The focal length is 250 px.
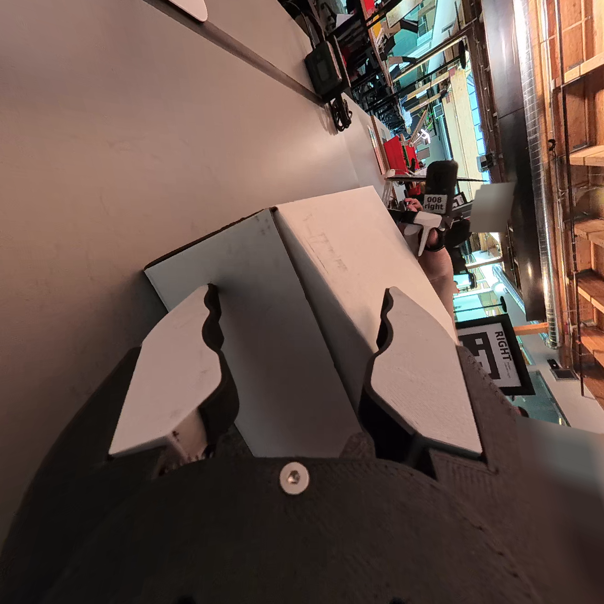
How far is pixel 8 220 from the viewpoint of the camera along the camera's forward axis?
0.114 metres

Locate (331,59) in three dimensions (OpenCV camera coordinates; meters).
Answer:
(0.065, -0.530, 0.554)

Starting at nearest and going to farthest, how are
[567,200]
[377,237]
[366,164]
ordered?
[377,237]
[366,164]
[567,200]

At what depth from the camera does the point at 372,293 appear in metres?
0.155

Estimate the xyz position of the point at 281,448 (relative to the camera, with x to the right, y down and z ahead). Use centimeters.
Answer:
(-1.4, 9.8, 16.9)

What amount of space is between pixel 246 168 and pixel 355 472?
1.009ft

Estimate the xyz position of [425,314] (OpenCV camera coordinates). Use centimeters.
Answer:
(5.0, 0.5, 10.2)

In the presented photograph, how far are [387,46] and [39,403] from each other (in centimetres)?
618.4

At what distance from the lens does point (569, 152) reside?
4.272 metres

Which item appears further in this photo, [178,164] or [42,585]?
[178,164]

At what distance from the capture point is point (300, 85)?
0.511 m

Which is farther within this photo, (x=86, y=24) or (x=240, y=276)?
(x=86, y=24)

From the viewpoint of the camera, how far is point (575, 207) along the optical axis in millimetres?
4951

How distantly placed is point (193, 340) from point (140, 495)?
0.048 meters

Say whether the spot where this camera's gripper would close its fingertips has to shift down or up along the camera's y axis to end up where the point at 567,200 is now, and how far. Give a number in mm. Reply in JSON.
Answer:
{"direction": "up", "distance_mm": 1933}

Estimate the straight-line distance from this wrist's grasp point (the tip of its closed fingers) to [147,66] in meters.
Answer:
0.218

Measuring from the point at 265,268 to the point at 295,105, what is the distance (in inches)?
19.09

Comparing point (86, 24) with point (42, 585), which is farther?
point (86, 24)

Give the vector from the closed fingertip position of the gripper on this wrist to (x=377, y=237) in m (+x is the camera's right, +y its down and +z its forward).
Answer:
(0.066, -0.046, 0.076)

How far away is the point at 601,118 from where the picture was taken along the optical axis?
4.014 meters

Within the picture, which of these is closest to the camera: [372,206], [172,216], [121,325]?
[121,325]

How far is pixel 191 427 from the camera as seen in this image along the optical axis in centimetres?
6.4

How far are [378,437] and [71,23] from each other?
27.9cm

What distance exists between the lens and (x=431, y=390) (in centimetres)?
7.1

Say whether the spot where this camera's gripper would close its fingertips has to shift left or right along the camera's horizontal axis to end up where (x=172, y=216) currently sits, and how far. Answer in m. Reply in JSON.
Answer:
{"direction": "left", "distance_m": 0.096}

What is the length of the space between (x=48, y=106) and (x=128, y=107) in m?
0.053

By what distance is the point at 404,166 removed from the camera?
1.875 meters
